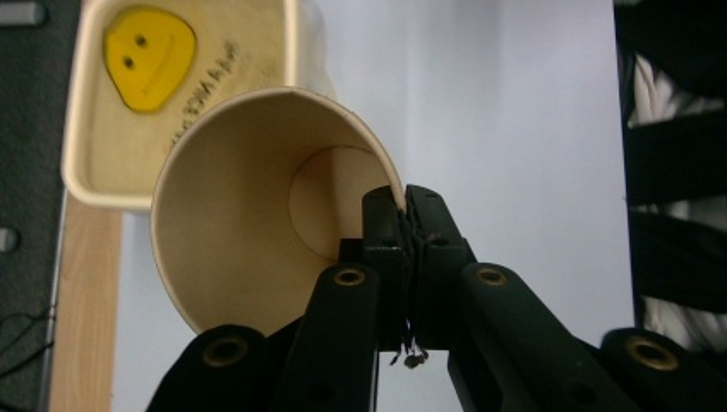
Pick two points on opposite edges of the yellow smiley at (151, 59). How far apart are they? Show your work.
True span ≈ 6.6 cm
Endpoints: (105, 59), (192, 59)
Apparent span = 192 - 105 = 87 px
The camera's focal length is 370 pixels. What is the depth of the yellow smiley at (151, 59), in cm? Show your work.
Distance from the camera = focal length × true span / apparent span = 370 × 6.6 / 87 = 28.1 cm
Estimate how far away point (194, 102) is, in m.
0.345
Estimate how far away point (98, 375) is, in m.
0.418
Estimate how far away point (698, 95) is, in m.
0.340
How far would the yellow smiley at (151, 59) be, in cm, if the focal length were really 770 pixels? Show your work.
Distance from the camera = focal length × true span / apparent span = 770 × 6.6 / 87 = 58.4 cm
